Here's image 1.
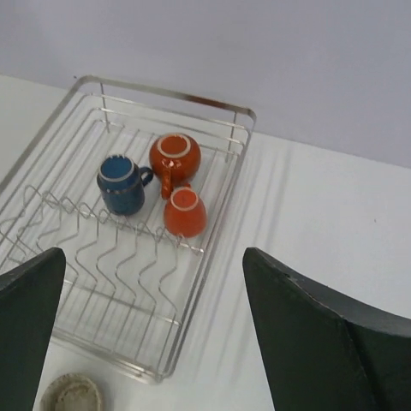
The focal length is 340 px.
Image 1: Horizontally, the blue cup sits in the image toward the left.
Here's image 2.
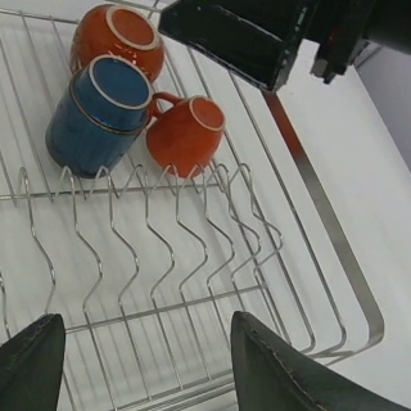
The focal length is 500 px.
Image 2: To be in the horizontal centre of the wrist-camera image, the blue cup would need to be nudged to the right.
